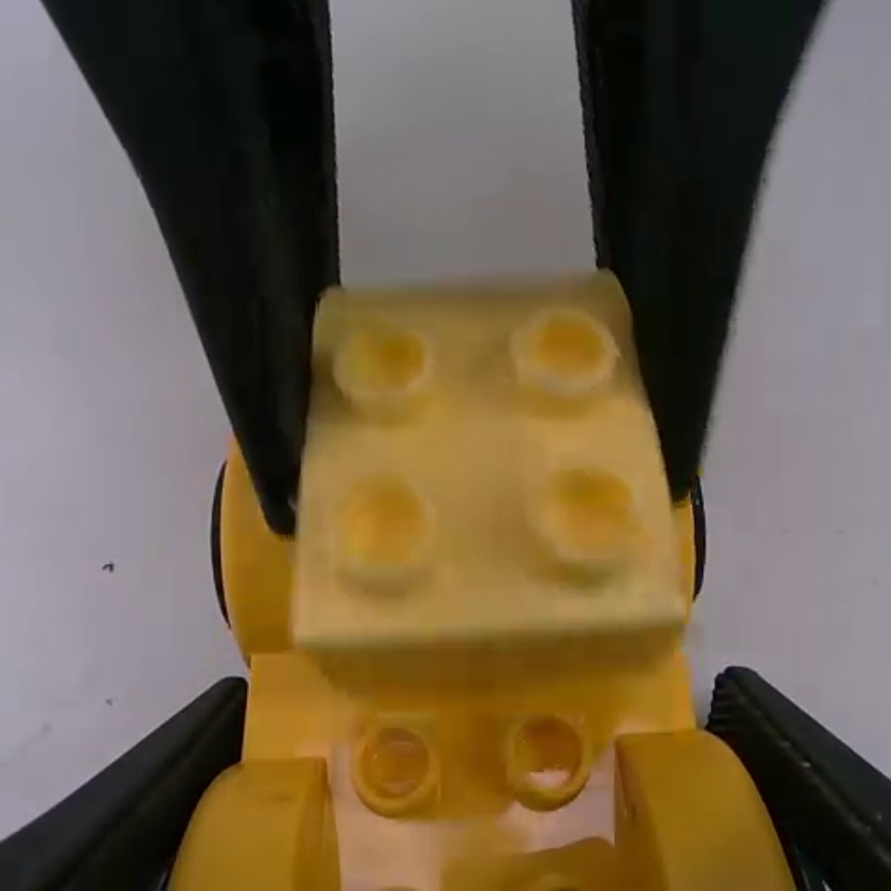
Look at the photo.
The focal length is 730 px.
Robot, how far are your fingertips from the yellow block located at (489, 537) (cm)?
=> I estimate 3.8 centimeters.
